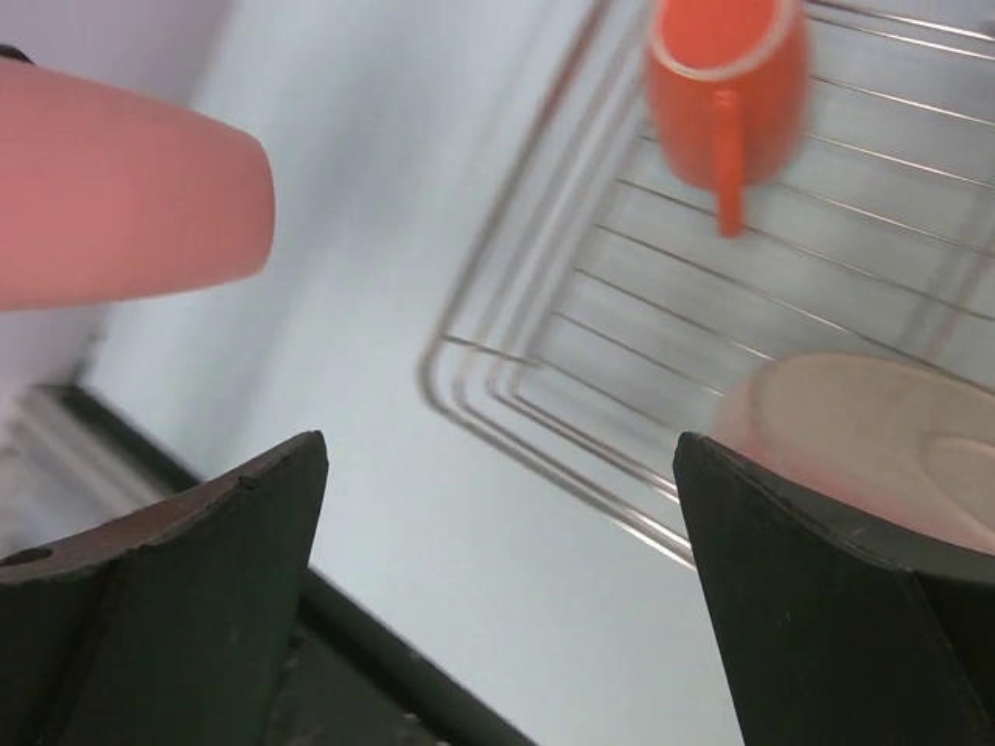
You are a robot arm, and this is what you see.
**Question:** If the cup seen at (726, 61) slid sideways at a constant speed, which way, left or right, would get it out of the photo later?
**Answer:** left

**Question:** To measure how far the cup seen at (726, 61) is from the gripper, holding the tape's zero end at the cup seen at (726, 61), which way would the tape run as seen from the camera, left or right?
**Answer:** left

